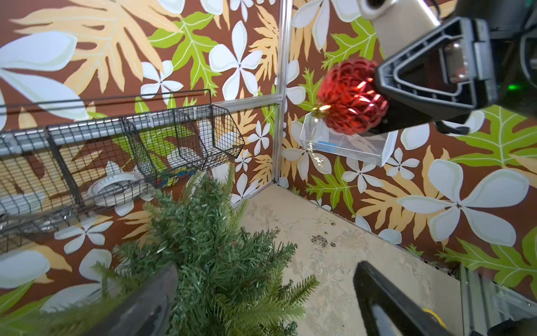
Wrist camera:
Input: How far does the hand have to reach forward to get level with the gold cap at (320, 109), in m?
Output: 0.085m.
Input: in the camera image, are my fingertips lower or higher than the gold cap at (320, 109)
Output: Lower.
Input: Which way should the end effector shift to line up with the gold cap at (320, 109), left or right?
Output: Right.
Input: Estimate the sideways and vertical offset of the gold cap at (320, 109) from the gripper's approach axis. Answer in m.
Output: Right: 0.041m / up: 0.059m.
